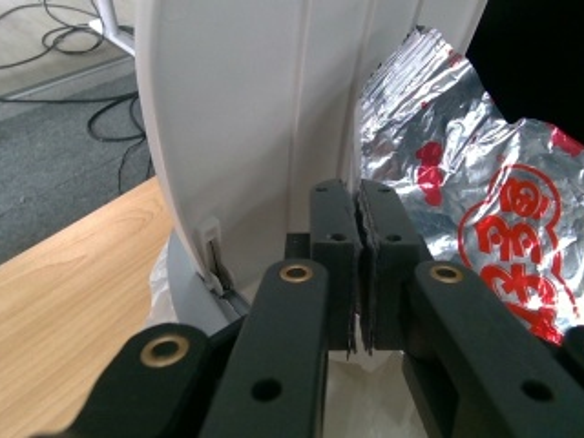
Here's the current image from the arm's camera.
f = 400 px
In camera coordinates, the spot at 93,19 has a depth of 1.94m.
From the viewpoint of this photo, the spot at 479,311 is 0.06m away.
The depth of the spot at 8,276 is 0.40m.
Depth comparison of the spot at 72,121 and the spot at 22,380: the farther is the spot at 72,121.
